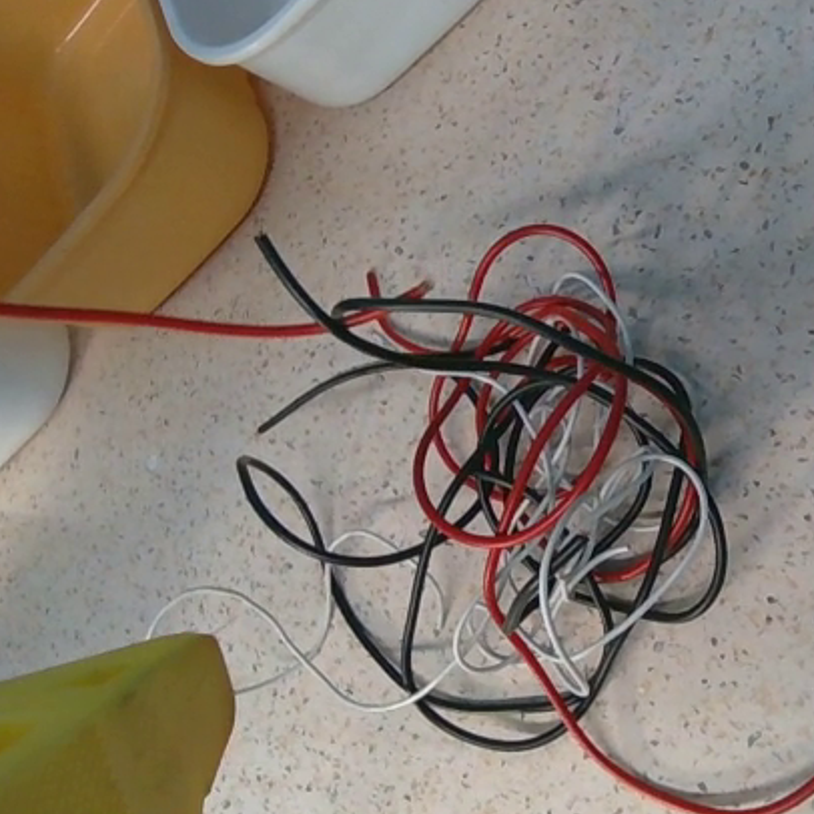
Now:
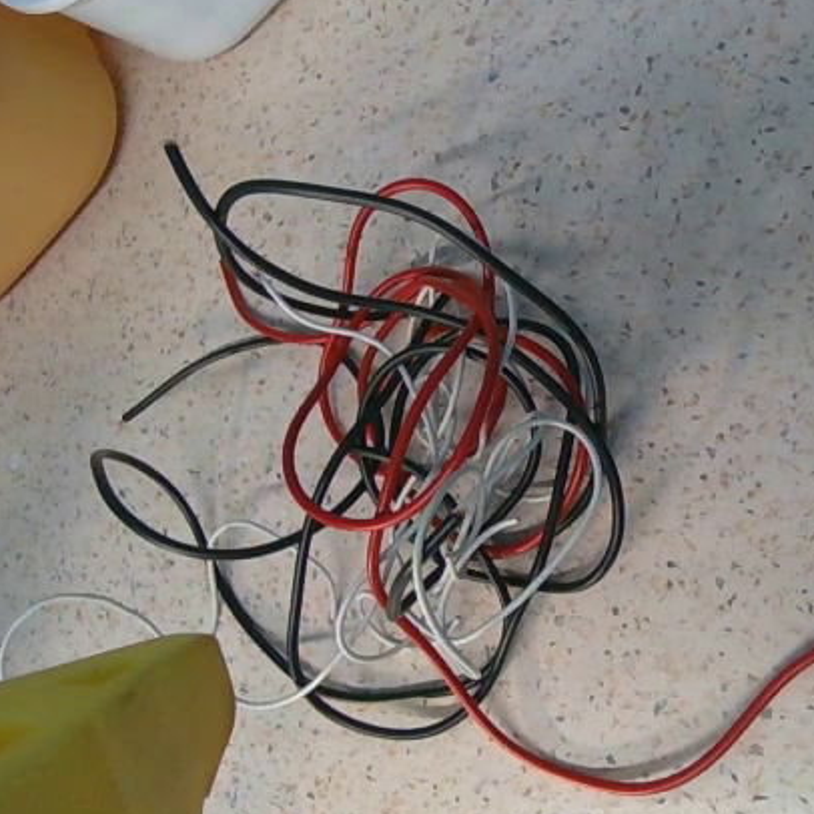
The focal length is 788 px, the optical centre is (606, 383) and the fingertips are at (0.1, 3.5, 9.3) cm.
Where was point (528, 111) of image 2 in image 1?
[651, 163]
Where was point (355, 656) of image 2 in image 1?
[468, 667]
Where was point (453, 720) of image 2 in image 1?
[550, 735]
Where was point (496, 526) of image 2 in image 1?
[605, 553]
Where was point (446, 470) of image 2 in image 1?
[560, 496]
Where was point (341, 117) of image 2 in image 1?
[473, 161]
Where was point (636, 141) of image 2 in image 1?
[754, 195]
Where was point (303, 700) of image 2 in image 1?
[411, 706]
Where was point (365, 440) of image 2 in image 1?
[483, 464]
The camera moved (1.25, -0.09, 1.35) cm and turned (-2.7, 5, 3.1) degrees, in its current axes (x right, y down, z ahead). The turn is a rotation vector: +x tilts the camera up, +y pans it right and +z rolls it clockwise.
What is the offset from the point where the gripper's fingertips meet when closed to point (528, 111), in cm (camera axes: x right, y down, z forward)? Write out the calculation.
In image 1: (651, 163)
Lens distortion: small
Corrected for the turn = (651, 163) rotated by (2.7, -5, -3.1) degrees = (569, 122)
Parallax in x = 569 - 528 = 41 px
Pixels from centre = 569 - 606 = -37 px
Depth = (focal length * move right - pixels from centre * move ahead) / parallax = (788 * 1.25 - (-37) * 1.35) / 41 = (985 - (-49.95)) / 41 = 1034.95 / 41 = 25.2 cm
Right of the camera = (x - centre x) * depth / focal length = (528 - 606) * 25.2 / 788 = -2.5 cm
Down from the camera = (y - centre y) * depth / focal length = (111 - 383) * 25.2 / 788 = -8.7 cm
From the fingertips = (right, down, depth) - fingertips = (-2.5, -8.7, 25.2) - (0.1, 3.5, 9.3) = (-2.6, -12.2, 15.9) cm
If I closed now, would that point be between the fingertips? no
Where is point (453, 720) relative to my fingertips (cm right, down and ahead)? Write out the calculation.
In image 1: (550, 735)
Lens distortion: small
Corrected for the turn = (550, 735) rotated by (2.7, -5, -3.1) degrees = (500, 699)
Parallax in x = 500 - 453 = 47 px
Pixels from centre = 500 - 606 = -106 px
Depth = (focal length * move right - pixels from centre * move ahead) / parallax = (788 * 1.25 - (-106) * 1.35) / 47 = (985 - (-143.1)) / 47 = 1128.1 / 47 = 24.0 cm
Right of the camera = (x - centre x) * depth / focal length = (453 - 606) * 24.0 / 788 = -4.7 cm
Down from the camera = (y - centre y) * depth / focal length = (720 - 383) * 24.0 / 788 = 10.3 cm
From the fingertips = (right, down, depth) - fingertips = (-4.7, 10.3, 24.0) - (0.1, 3.5, 9.3) = (-4.8, 6.8, 14.7) cm
If I closed now, would that point be between the fingertips? no
